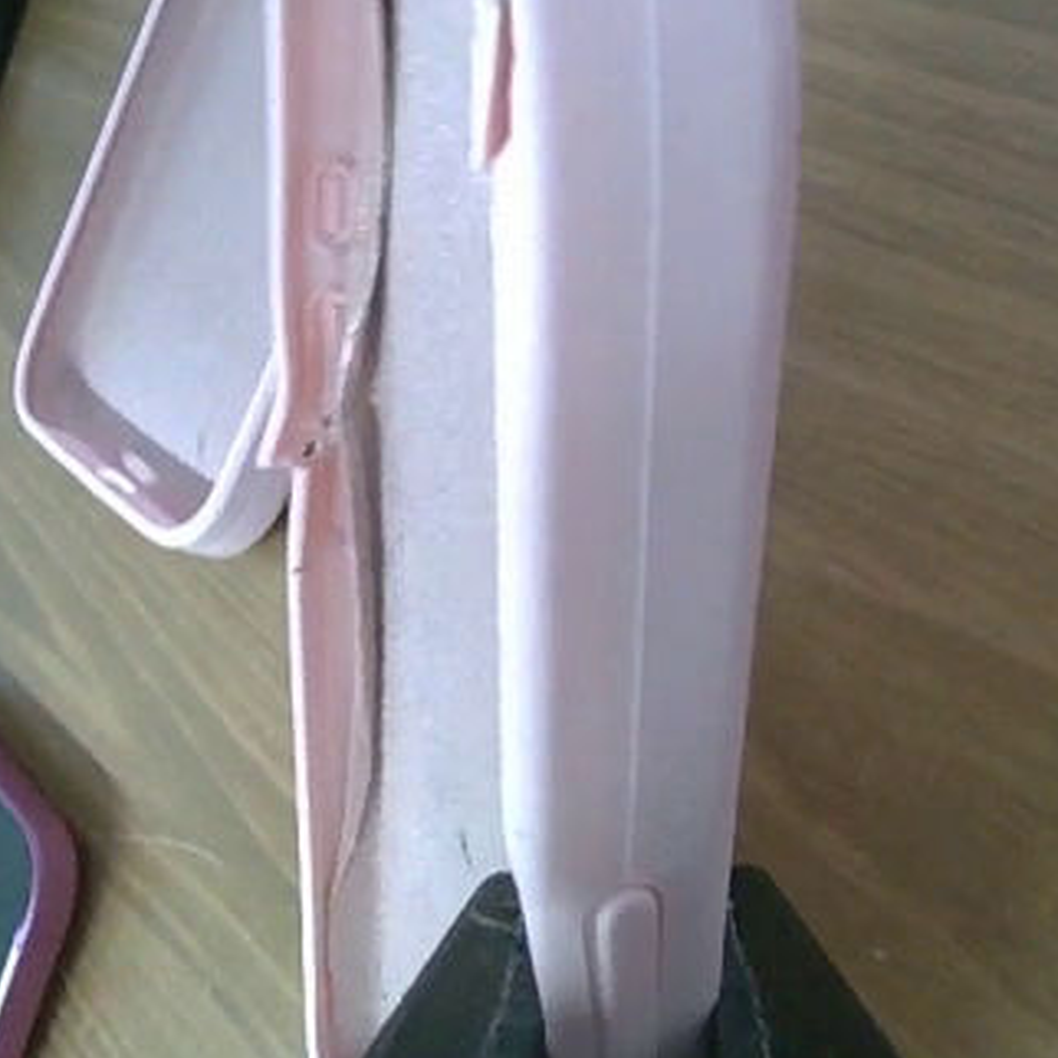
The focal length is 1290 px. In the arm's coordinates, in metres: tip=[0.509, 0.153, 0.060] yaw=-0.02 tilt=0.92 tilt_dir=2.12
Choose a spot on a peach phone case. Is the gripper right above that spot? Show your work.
Peach phone case: at (533, 50)
Going straight down, the gripper lands at: (881, 914)
Gap right in the picture ≈ 0.031 m, after correcting for the viewing angle (in raw pixels, the point is left of the landing spot)
Gap up in the picture ≈ 0.036 m
Picture right, in the arm's axes = (cos(yaw), sin(yaw)) = (cos(-0.02), sin(-0.02)) = (1.000, -0.020)
Picture up, in the arm's axes = (-sin(yaw), cos(yaw)) = (0.020, 1.000)
Move = gap right * picture right + gap up * picture up = 0.031 * (1.000, -0.020) + 0.036 * (0.020, 1.000) = (0.032, 0.035) m
Target = tip + move = (0.509, 0.153) + (0.032, 0.035) = (0.541, 0.188) m
Length of the move = sqrt(0.032^2 + 0.035^2) = 0.047 m
Lined up (within 0.02 m)? 0.047 >= 0.02, so no
